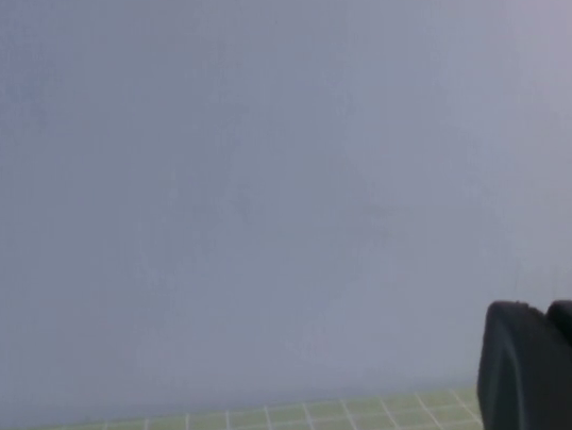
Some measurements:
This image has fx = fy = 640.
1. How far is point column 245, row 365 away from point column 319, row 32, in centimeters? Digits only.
40.1
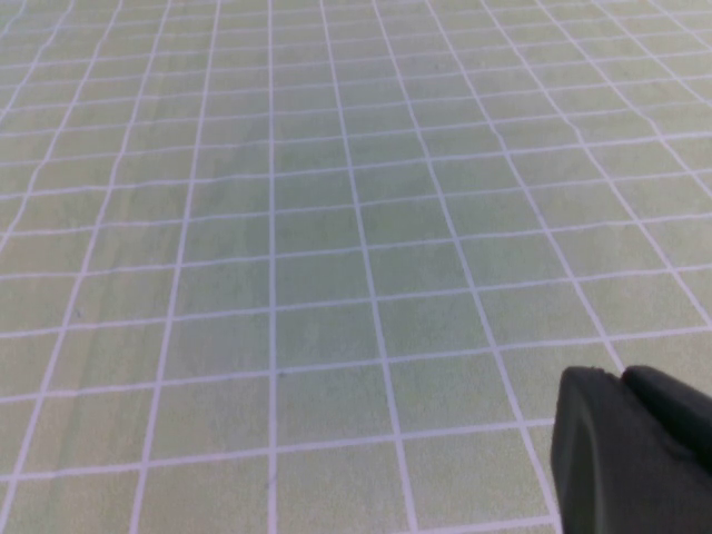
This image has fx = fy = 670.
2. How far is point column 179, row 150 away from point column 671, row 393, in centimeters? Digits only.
42.2
